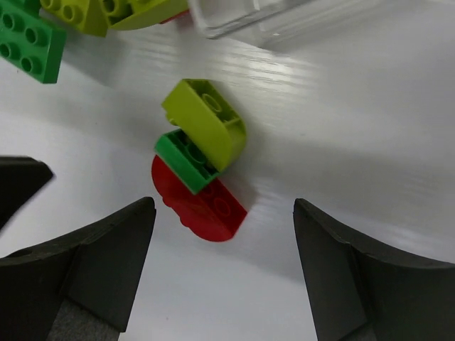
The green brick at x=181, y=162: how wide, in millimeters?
18
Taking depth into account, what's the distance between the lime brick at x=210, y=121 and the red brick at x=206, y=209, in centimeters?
5.0
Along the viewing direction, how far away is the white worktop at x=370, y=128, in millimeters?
145
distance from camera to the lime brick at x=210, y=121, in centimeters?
13.8
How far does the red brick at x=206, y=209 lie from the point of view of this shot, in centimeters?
15.7
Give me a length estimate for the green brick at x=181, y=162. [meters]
0.033
